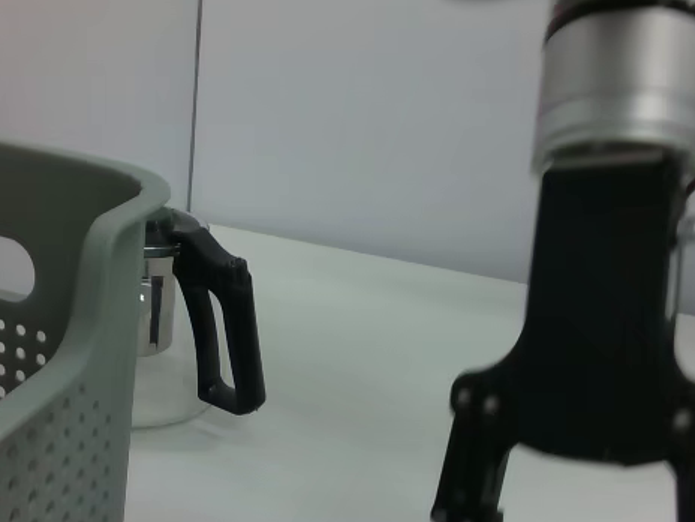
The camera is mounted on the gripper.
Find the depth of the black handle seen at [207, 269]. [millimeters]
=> Roughly 502 mm from the viewpoint.
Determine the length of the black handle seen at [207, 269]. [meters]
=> It's 0.110 m long.
